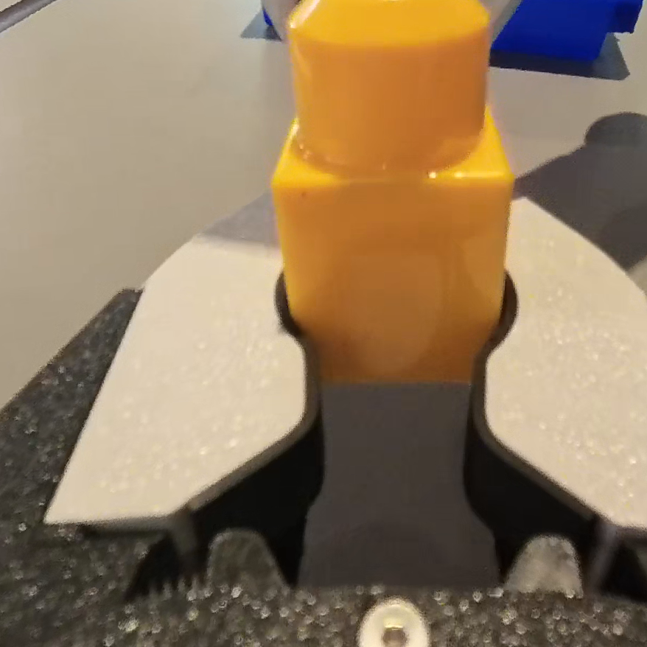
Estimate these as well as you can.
camera-to-spot at (62,508) distance - 71 millimeters
the spot at (24,113) vs the spot at (356,411) depth delta - 144 millimeters
the spot at (635,581) camera distance - 62 millimeters
the spot at (147,9) observed depth - 478 millimeters
distance camera to the spot at (47,7) - 480 millimeters
the spot at (49,458) camera depth - 75 millimeters
d(the spot at (356,411), the spot at (635,581)) - 164 millimeters
